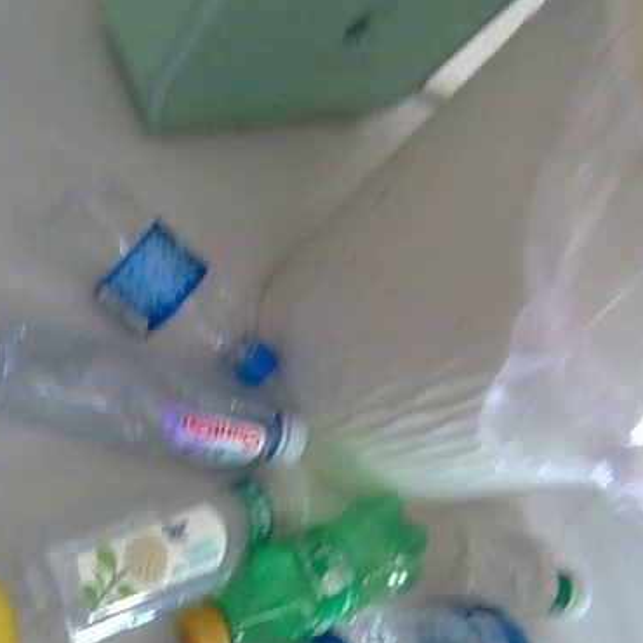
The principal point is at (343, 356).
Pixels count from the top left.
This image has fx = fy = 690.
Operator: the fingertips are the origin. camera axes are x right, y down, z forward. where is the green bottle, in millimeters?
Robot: (-22, 86, 272)
